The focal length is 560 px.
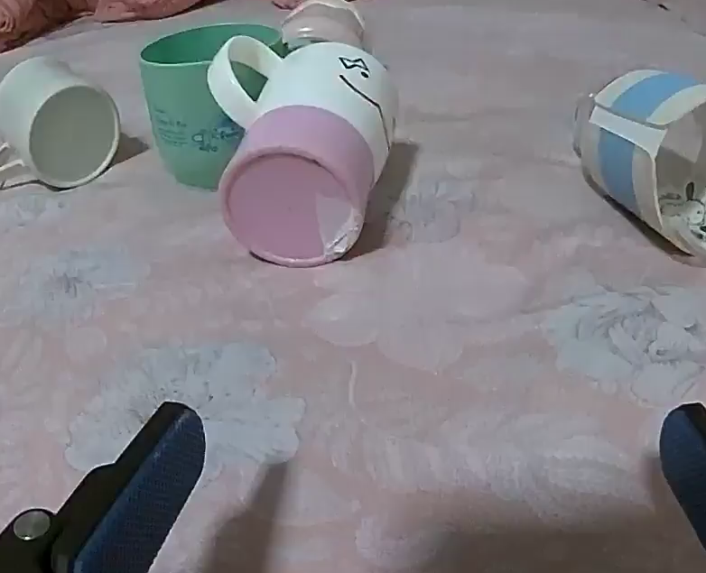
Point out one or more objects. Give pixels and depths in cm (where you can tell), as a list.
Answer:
- bed (434, 341): 19.7 cm
- pink-based cup (308, 165): 21.8 cm
- glass cup (692, 165)

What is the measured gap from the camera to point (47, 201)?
32.7 cm

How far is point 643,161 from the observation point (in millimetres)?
212

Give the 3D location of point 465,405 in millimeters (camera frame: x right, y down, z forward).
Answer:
(34, 37, 167)

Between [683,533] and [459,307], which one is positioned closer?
[683,533]

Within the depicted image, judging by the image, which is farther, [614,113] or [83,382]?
[614,113]

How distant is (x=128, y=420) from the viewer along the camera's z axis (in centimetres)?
17.6

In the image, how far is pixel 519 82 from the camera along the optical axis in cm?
43.6

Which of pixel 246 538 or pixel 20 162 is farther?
pixel 20 162

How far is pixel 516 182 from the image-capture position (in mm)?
291

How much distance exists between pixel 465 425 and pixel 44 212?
29.3 cm

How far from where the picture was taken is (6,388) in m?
0.19

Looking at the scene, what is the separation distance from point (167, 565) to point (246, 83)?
247 millimetres

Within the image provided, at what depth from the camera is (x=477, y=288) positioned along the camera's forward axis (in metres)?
0.22

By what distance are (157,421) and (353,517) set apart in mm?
63

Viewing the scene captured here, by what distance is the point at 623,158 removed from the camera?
22.9 centimetres

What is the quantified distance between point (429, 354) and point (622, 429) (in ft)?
0.23

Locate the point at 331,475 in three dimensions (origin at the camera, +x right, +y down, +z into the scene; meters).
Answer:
(-0.007, 0.053, 0.151)
